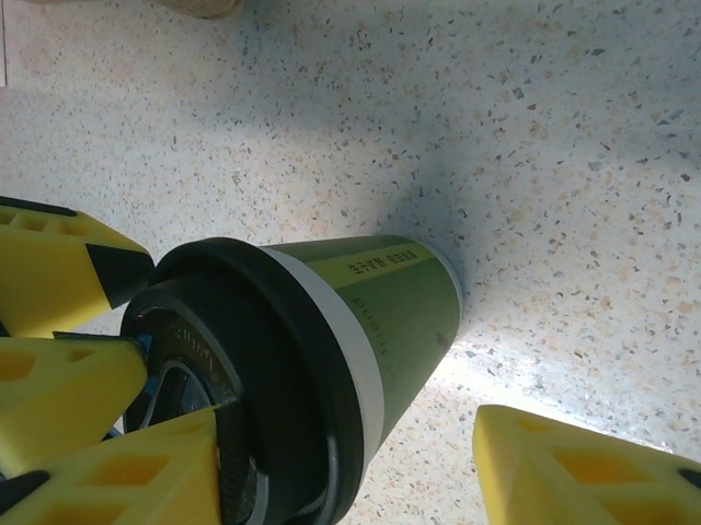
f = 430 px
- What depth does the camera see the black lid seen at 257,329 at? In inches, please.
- About 3.8 in.
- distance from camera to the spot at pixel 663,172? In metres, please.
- About 0.145 m.
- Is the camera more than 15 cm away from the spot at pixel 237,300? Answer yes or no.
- No.
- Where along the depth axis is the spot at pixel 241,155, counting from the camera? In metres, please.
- About 0.257 m.
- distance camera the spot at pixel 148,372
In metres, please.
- About 0.122 m.
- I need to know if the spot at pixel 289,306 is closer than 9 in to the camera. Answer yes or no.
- Yes.
